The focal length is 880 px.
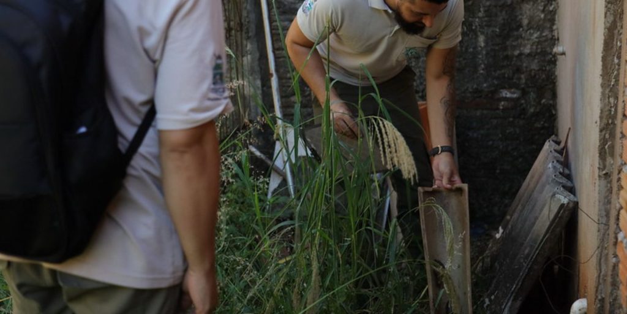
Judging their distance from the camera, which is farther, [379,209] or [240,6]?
[240,6]

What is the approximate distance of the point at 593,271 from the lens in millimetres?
3340

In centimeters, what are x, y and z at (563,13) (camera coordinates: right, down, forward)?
(142, -81, 498)

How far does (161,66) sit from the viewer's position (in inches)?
67.8

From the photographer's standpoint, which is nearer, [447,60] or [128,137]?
[128,137]

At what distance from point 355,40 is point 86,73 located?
2438 millimetres

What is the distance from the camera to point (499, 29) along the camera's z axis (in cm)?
535

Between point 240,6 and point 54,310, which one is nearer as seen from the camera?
point 54,310

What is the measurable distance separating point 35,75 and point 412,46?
8.80 feet

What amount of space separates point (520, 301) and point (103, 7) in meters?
2.67

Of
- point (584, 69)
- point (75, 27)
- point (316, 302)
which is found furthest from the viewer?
point (584, 69)

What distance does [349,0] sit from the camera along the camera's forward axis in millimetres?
3879

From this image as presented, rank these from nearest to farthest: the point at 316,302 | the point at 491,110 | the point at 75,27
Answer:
the point at 75,27 → the point at 316,302 → the point at 491,110

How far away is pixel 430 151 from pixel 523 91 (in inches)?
66.6

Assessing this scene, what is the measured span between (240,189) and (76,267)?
8.25ft

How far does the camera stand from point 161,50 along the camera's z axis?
1.72m

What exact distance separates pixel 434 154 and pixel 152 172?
223cm

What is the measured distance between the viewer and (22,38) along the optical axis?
61.2 inches

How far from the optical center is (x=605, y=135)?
3.08 m

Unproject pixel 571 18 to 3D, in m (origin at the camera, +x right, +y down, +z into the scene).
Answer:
(1.28, -0.69, 4.36)

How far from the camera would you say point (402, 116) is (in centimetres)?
426

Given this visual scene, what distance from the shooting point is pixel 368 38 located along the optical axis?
399 cm

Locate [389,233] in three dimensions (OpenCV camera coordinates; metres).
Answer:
(0.31, 0.31, 3.61)
